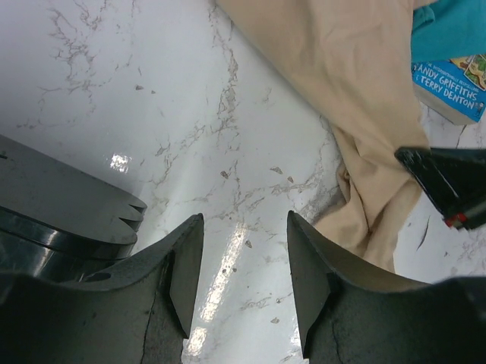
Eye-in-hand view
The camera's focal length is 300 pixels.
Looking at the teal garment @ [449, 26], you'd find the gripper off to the left in this shot.
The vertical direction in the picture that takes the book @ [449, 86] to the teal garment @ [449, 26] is up.
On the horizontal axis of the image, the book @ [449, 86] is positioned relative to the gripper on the right.
